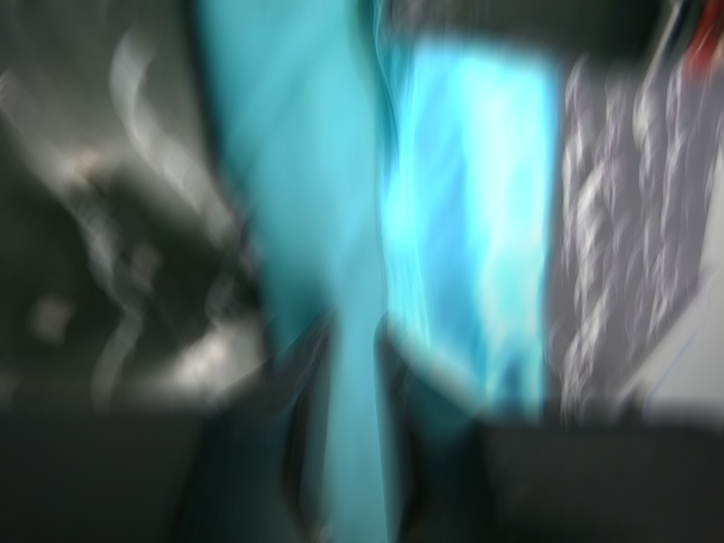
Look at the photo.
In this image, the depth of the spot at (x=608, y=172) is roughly 29.6 centimeters.
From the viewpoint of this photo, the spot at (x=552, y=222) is 26.7 centimeters away.
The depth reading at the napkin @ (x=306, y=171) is 14.7 centimeters.
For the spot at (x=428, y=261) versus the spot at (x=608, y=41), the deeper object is the spot at (x=428, y=261).
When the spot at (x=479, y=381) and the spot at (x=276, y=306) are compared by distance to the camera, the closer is the spot at (x=276, y=306).
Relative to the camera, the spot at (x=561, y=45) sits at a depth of 11.1 centimeters.
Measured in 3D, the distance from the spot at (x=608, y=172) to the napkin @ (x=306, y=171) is 24.0 centimeters.
